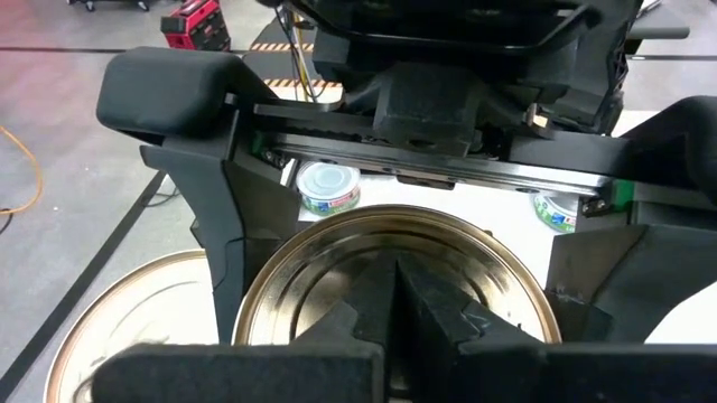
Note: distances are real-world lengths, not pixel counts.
The Euclidean distance from point (278, 320) to point (14, 261) measures 1.94 metres.
The Euclidean distance from point (26, 196) to point (46, 168) measures 0.19 metres.
The Euclidean distance from point (430, 226) to point (84, 69) measures 3.12 metres.
Seen from the camera, of point (46, 168) and point (84, 69) the further one is point (84, 69).
From the camera's viewpoint, the farther of point (278, 320) and point (14, 261) is point (14, 261).
